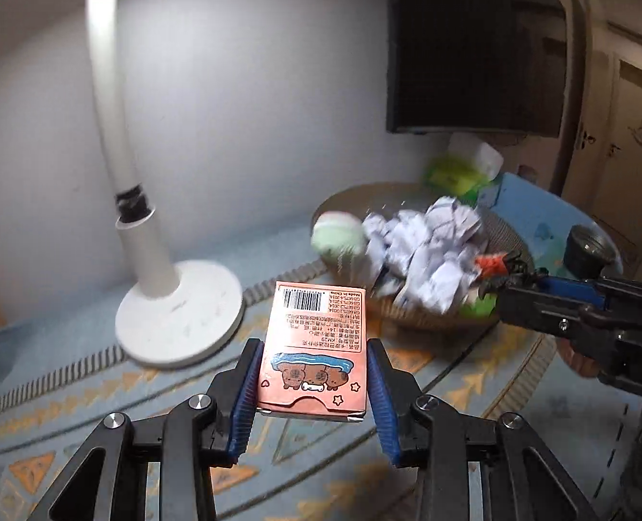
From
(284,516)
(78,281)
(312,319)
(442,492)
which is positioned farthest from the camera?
(78,281)

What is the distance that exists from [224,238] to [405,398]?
37.8 centimetres

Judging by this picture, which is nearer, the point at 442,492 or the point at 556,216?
the point at 442,492

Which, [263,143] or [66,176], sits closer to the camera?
[66,176]

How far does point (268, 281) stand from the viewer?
1.170 ft

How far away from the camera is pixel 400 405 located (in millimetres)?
74

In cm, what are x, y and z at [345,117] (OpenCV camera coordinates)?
(3.9, -22.3, 42.2)

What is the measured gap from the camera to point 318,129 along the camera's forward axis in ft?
1.34

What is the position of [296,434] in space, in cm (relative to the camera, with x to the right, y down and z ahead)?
(-1.9, 13.9, 20.7)

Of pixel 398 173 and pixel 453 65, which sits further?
pixel 398 173

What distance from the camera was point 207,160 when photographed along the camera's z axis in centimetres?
34.0

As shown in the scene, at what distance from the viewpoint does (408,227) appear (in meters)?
0.27

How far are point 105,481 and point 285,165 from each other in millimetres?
417

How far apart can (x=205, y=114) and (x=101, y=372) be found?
32.1cm

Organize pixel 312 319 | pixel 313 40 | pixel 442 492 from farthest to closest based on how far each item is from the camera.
pixel 313 40 > pixel 312 319 > pixel 442 492

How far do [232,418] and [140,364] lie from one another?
0.25 meters

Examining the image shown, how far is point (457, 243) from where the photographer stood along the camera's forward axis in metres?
0.29

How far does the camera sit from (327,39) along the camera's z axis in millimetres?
334

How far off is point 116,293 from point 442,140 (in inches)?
26.66

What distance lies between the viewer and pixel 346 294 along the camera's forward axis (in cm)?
12.1

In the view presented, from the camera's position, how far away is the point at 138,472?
0.169 ft

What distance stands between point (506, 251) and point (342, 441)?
301mm

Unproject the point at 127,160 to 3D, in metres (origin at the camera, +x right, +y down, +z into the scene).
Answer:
(-0.183, -0.097, 0.224)
